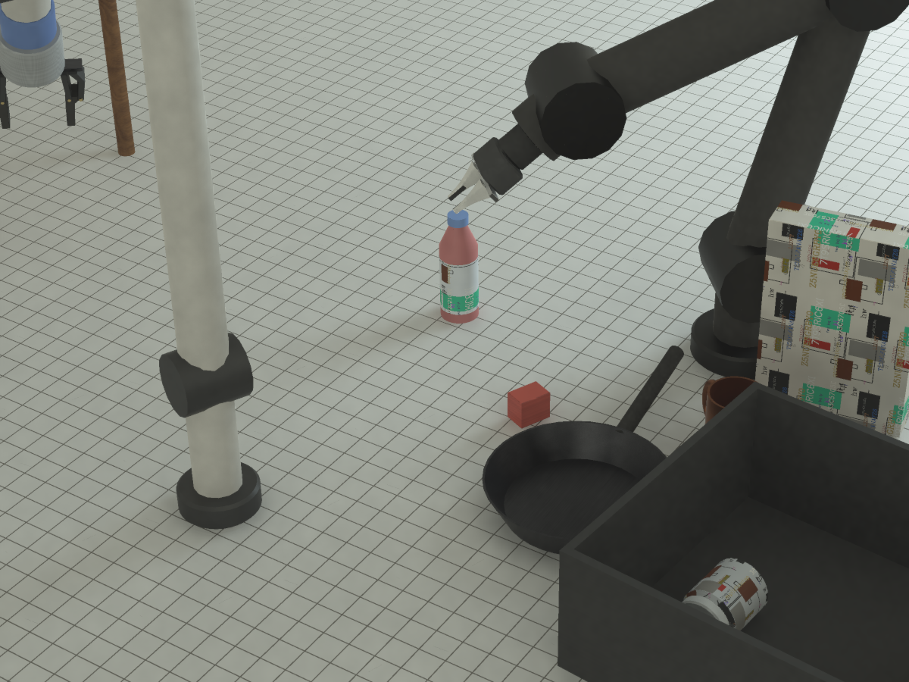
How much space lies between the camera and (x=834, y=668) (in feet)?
7.028

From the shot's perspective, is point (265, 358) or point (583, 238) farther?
point (583, 238)

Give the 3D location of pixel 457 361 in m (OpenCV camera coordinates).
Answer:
(0.004, 0.028, 2.666)

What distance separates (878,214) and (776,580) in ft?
2.963

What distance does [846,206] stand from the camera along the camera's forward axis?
9.852 ft

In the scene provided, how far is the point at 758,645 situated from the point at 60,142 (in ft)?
5.722

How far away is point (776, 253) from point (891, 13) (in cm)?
33.0

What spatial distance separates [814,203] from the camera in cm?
301.2

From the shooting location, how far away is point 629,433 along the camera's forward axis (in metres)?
2.446

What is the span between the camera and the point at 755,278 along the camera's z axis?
2535mm

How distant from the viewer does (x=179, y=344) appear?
7.393 feet

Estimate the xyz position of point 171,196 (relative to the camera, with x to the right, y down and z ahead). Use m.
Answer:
(-0.316, -0.161, 2.128)

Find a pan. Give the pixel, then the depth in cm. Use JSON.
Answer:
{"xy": [572, 469], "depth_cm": 245.1}

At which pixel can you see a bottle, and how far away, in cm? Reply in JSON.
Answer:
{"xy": [458, 270], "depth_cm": 269.5}

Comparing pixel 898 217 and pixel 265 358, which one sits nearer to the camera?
pixel 265 358

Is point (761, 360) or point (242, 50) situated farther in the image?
point (242, 50)

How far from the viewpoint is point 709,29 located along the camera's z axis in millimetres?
2361

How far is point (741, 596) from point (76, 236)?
1.302 m

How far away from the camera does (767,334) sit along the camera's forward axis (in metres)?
2.506
